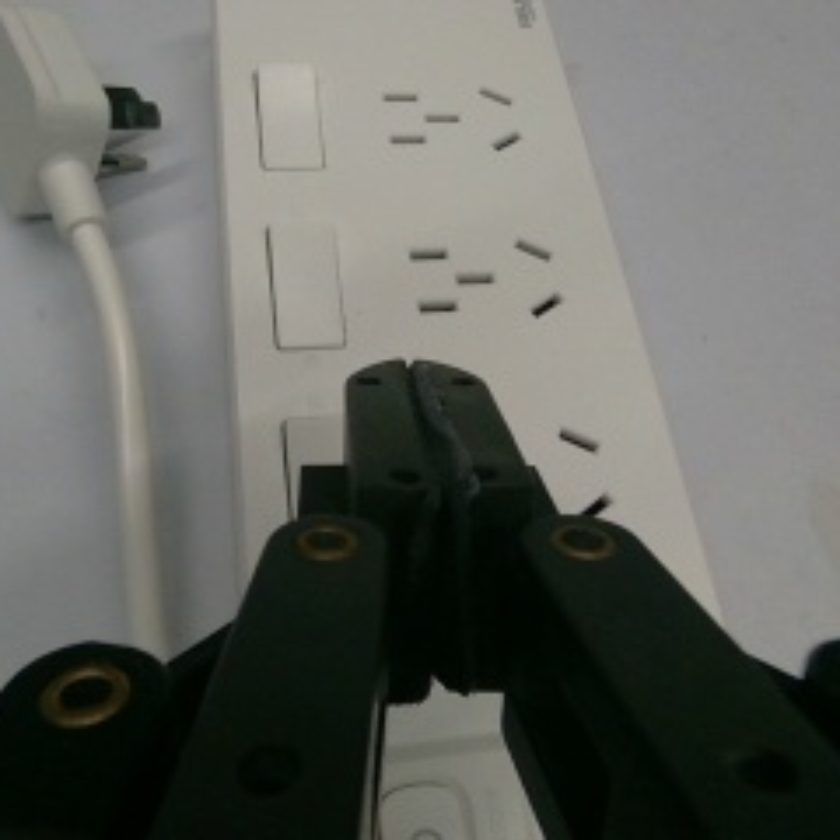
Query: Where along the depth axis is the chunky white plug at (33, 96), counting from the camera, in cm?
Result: About 15.2 cm.
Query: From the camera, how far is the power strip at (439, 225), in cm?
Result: It's about 16.4 cm away.
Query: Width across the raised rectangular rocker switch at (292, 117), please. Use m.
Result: Around 0.013 m, I'd say.
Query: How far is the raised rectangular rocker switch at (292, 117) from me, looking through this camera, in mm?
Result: Roughly 171 mm from the viewpoint.
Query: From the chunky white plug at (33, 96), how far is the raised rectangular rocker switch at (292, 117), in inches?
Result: Somewhere around 2.1 in.
